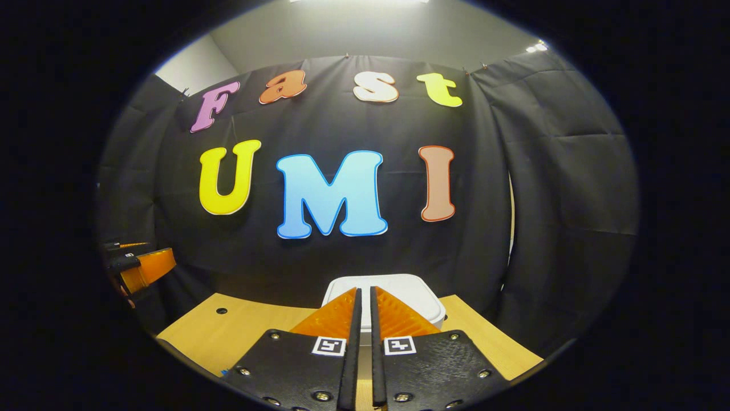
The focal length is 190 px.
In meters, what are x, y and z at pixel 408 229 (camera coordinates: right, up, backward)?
(0.141, -0.072, -0.596)

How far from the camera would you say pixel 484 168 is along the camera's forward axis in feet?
1.97

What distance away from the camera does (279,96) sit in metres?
0.52

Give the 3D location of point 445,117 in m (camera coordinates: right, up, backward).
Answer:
(0.318, 0.423, -0.590)

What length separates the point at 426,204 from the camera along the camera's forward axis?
23.37 inches

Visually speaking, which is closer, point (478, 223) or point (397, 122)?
point (397, 122)

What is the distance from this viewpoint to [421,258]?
0.63 meters

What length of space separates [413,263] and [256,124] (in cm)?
83.3

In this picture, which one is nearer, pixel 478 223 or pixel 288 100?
pixel 288 100

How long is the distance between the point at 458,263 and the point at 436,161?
18.82 inches

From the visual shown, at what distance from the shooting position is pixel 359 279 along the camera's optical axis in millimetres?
404

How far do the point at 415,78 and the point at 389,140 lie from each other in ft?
1.38

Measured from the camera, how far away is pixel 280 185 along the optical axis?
534 millimetres

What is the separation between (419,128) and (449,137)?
0.424 feet

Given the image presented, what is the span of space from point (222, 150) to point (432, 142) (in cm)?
79.2

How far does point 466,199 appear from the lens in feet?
2.06

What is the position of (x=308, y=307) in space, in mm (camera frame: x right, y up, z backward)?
(-231, -439, -600)

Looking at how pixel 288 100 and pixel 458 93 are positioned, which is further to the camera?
pixel 458 93

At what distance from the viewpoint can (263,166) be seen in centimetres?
52.3

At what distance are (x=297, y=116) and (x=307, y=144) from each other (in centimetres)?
14.4

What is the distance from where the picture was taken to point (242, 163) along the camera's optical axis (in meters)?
0.50
